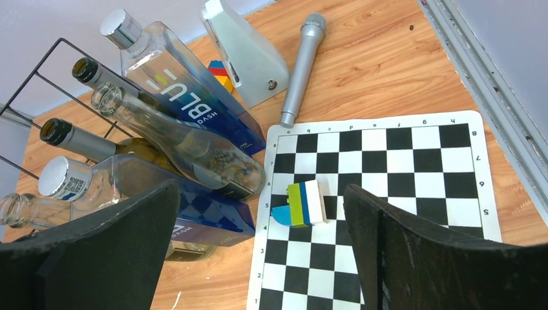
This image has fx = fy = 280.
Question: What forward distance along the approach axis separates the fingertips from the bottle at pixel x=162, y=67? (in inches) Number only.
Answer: 7.1

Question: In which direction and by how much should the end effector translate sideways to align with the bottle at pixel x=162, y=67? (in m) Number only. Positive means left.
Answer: 0.113

